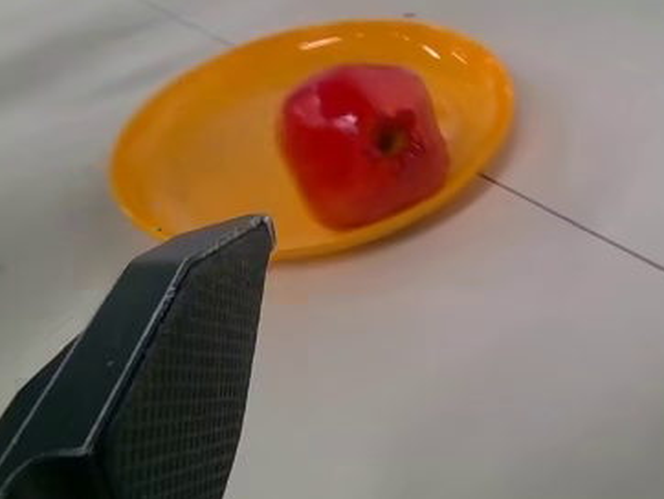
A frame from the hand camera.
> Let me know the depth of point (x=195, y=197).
The depth is 351 mm.
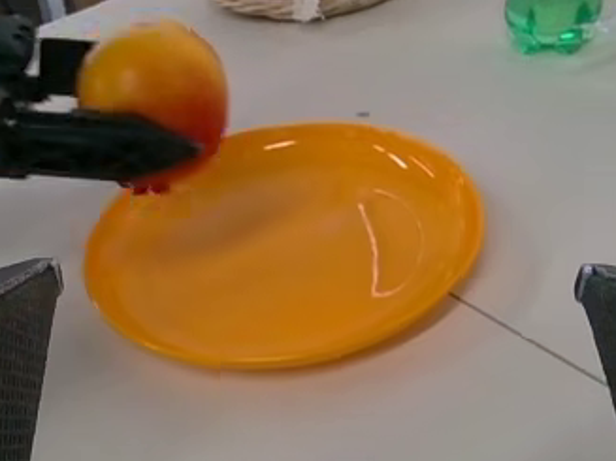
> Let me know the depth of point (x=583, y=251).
The depth is 365 mm.
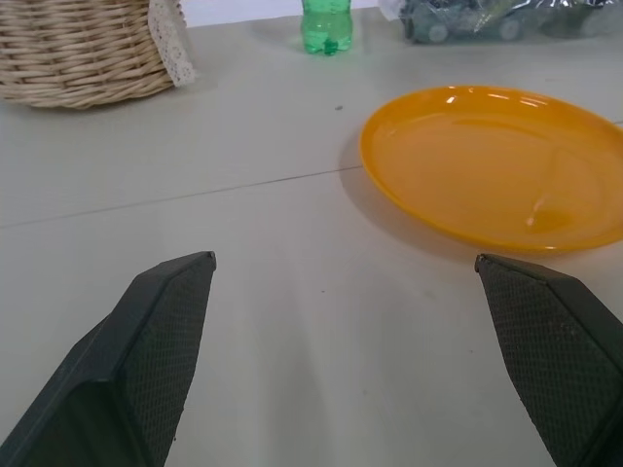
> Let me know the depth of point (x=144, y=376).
The depth is 63 mm.
